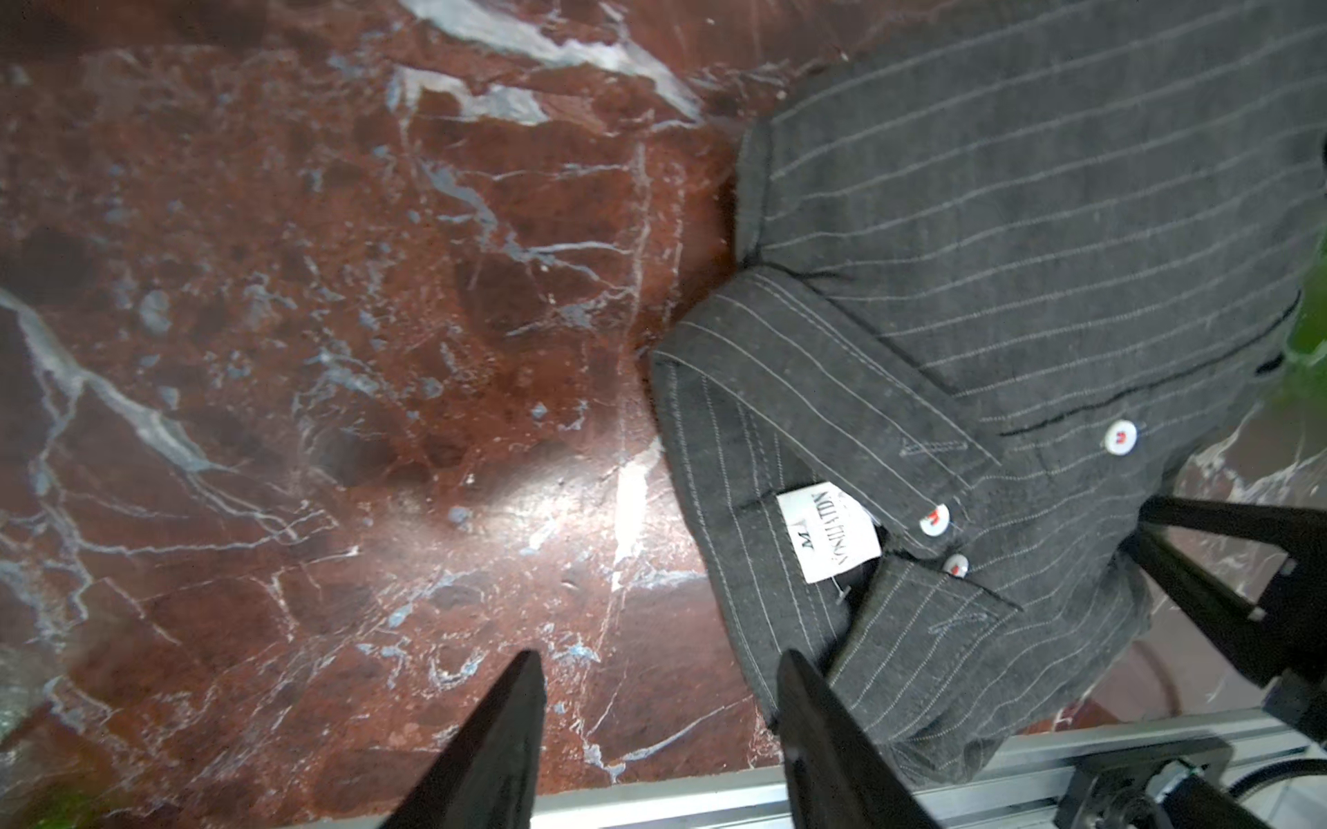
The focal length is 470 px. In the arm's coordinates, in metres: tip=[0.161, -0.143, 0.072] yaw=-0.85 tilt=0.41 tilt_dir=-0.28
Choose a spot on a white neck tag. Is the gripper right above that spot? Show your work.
White neck tag: pixel (830, 534)
Where the gripper would land: (585, 524)
Gap right in the image ~ 0.081 m
Gap up in the image ~ -0.006 m
Image right, in the arm's axes = (cos(yaw), sin(yaw)) = (cos(-0.85), sin(-0.85)) = (0.660, -0.751)
Image up, in the arm's axes = (-sin(yaw), cos(yaw)) = (0.751, 0.660)
Move = gap right * image right + gap up * image up = 0.081 * (0.660, -0.751) + (-0.006) * (0.751, 0.660) = (0.049, -0.065) m
Target = tip + move = (0.161, -0.143) + (0.049, -0.065) = (0.210, -0.208) m
Length of the move = sqrt(0.049**2 + (-0.065)**2) = 0.081 m
Lined up (within 0.02 m)? 0.081 >= 0.02, so no
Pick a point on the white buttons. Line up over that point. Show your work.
White buttons: pixel (1120, 437)
Where the gripper would land: (585, 524)
Gap right in the image ~ 0.177 m
Gap up in the image ~ 0.026 m
Image right, in the arm's axes = (cos(yaw), sin(yaw)) = (cos(-0.85), sin(-0.85)) = (0.660, -0.751)
Image up, in the arm's axes = (-sin(yaw), cos(yaw)) = (0.751, 0.660)
Move = gap right * image right + gap up * image up = 0.177 * (0.660, -0.751) + 0.026 * (0.751, 0.660) = (0.136, -0.116) m
Target = tip + move = (0.161, -0.143) + (0.136, -0.116) = (0.297, -0.259) m
Length of the move = sqrt(0.136**2 + (-0.116)**2) = 0.179 m
Lined up before moving (within 0.02 m)? 0.179 >= 0.02, so no
